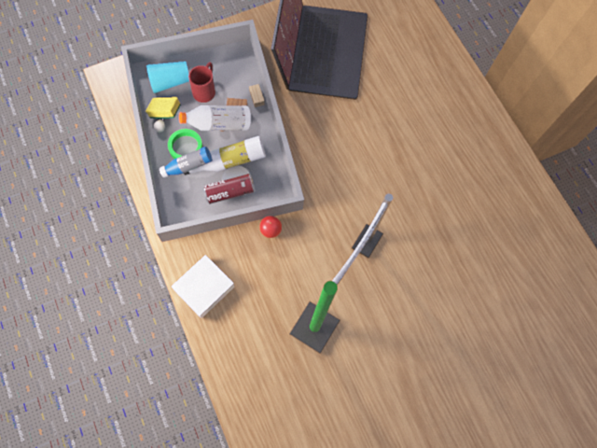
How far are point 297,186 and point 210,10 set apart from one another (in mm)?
1437

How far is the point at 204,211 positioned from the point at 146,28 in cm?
136.6

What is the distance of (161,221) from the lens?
5.169 ft

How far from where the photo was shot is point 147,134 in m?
1.679

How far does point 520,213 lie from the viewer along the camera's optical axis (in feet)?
5.402

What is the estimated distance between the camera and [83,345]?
211.4 cm

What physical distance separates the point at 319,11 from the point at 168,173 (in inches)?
28.66

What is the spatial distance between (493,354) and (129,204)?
1480mm

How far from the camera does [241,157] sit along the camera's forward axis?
1575 mm

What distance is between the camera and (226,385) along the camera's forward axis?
145.7 centimetres

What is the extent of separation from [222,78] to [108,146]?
0.857 metres

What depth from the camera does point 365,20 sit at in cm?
183.2

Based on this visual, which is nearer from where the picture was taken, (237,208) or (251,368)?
(251,368)

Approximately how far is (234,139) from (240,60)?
0.894 ft

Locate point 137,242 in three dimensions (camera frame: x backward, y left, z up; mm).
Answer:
(-2255, 633, -71)

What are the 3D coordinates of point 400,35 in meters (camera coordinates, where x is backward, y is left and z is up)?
(-1.833, -0.318, 0.590)

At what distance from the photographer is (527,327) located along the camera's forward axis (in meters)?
1.540

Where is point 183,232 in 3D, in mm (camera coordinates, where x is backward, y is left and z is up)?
(-1550, 310, -24)

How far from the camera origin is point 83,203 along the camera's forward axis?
229.9 cm

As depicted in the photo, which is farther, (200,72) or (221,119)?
(200,72)
